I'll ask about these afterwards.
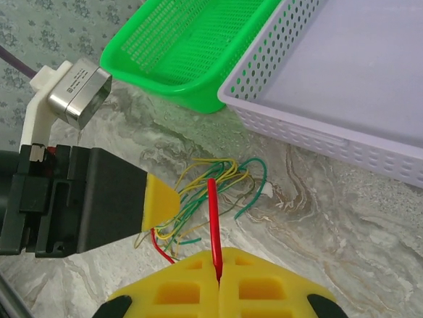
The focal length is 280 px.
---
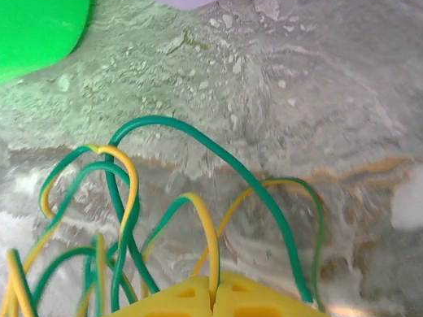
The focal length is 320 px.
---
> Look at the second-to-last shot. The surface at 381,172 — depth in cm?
29.9
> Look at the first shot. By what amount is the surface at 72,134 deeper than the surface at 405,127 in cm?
26.3
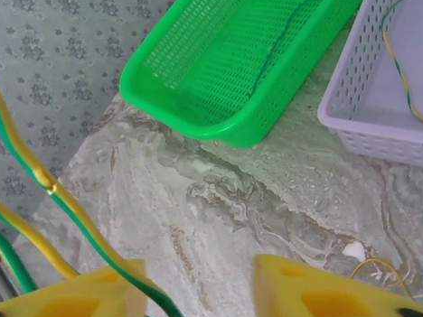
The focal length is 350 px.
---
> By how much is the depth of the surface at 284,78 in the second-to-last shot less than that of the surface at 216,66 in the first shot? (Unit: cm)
25.3
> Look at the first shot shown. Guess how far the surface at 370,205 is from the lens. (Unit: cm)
29.5
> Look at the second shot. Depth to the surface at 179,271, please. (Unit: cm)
13.5
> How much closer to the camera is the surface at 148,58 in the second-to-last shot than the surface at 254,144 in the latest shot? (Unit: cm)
32.2
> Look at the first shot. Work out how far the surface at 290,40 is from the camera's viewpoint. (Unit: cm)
42.8
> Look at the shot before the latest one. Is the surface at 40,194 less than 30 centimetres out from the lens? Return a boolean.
True
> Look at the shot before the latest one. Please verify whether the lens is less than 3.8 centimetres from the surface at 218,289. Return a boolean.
False
